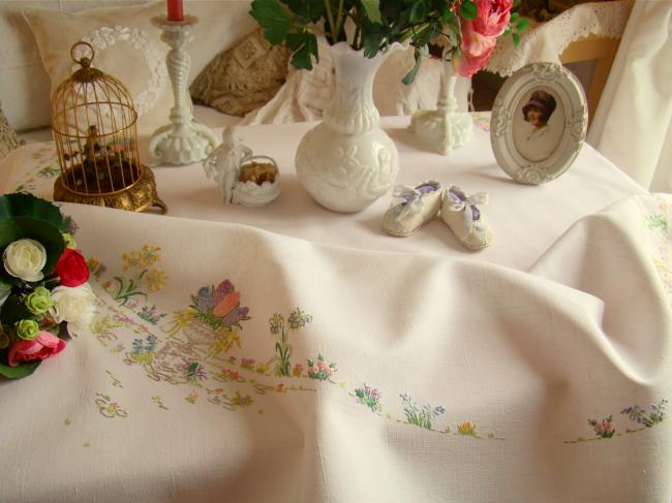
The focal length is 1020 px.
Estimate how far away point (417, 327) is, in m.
0.971
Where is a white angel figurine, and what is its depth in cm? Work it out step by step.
Pixel: (226, 162)
Endpoints: (224, 203), (233, 127)
Span in the image = sqrt((233 - 224)^2 + (203 - 127)^2) = 77 px
Actual span: about 8.8 cm
Distance = focal length * actual span / span in the image = 1020 * 8.8 / 77 = 116.6 cm
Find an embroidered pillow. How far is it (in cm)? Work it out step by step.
Pixel: (242, 76)
Endpoints: (196, 102), (287, 51)
Span in the image = sqrt((287 - 196)^2 + (102 - 51)^2) = 104 px
Actual span: about 18.1 cm
Distance = focal length * actual span / span in the image = 1020 * 18.1 / 104 = 177.5 cm
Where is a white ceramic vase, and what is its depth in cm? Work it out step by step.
Pixel: (349, 139)
Endpoints: (341, 210), (360, 51)
Span in the image = sqrt((360 - 341)^2 + (210 - 51)^2) = 160 px
Actual span: about 17.7 cm
Distance = focal length * actual span / span in the image = 1020 * 17.7 / 160 = 112.8 cm
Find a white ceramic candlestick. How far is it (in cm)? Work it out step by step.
Pixel: (181, 115)
Endpoints: (177, 21), (182, 163)
Span in the image = sqrt((182 - 177)^2 + (163 - 21)^2) = 142 px
Actual span: about 17.7 cm
Distance = focal length * actual span / span in the image = 1020 * 17.7 / 142 = 127.1 cm
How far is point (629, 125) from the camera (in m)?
1.785
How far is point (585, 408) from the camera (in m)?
0.946
